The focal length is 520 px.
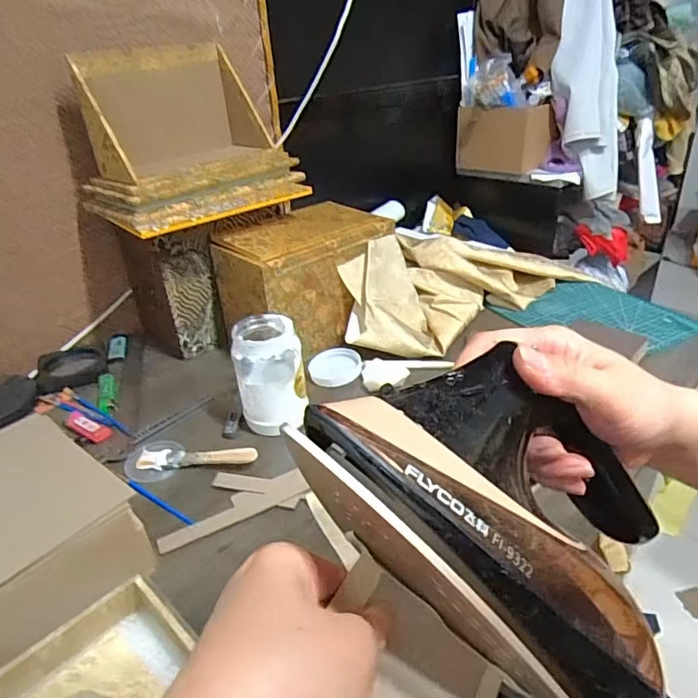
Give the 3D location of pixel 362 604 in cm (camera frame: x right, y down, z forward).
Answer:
(0.6, 11.8, 24.1)

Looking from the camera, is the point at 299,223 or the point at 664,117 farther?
the point at 664,117

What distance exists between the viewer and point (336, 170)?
1.23 m

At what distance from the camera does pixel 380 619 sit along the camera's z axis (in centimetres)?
23.8

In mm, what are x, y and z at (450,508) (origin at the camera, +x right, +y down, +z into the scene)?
(39, 62, 202)

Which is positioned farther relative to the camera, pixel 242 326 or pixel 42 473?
pixel 242 326

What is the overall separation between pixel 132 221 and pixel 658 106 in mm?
1444

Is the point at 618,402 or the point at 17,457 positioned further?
the point at 17,457

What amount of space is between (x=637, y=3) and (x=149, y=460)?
4.901 feet

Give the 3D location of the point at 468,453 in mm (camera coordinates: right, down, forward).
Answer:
(51, 45, 224)

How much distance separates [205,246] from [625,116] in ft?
4.08

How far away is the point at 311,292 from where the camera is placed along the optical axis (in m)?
0.71

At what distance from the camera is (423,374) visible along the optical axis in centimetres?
70.1

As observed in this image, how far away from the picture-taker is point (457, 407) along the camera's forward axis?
23.6 centimetres

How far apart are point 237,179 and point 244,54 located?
0.858 feet

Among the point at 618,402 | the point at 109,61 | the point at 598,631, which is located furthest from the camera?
the point at 109,61

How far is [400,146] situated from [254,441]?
2.972 ft

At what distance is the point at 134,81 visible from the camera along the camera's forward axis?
68.2 cm

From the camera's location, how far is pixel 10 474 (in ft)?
1.52

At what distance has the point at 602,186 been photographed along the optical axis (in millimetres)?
1290

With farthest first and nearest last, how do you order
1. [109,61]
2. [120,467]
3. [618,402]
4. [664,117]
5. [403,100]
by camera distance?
[664,117], [403,100], [109,61], [120,467], [618,402]

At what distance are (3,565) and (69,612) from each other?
0.202 ft

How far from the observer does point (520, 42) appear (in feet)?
4.02
